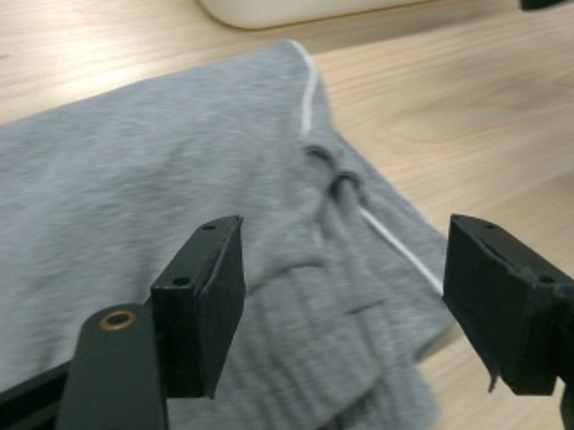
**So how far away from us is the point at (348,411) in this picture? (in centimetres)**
12.0 cm

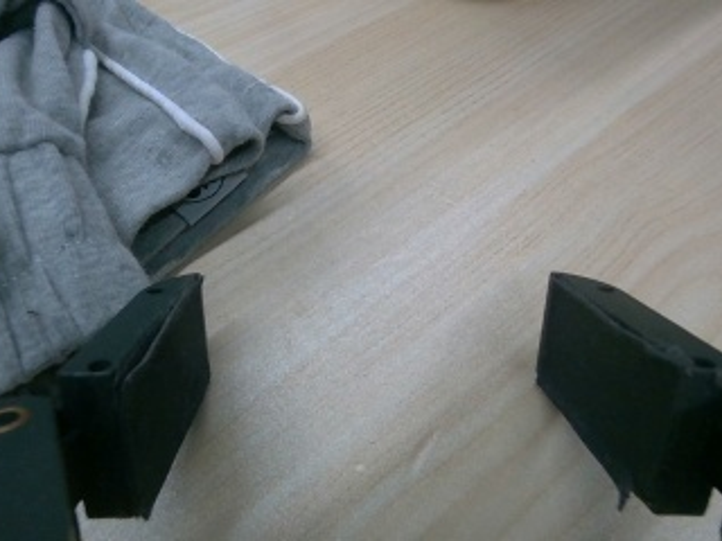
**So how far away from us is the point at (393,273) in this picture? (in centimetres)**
11.8 cm

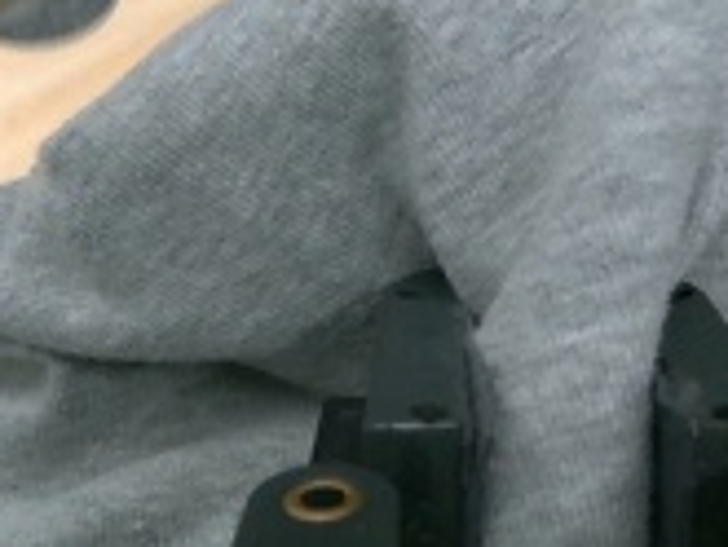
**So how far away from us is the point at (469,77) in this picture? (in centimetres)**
9.4 cm

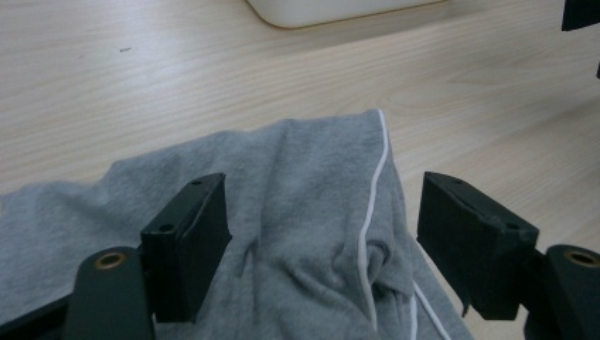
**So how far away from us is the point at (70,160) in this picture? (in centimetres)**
19.1 cm

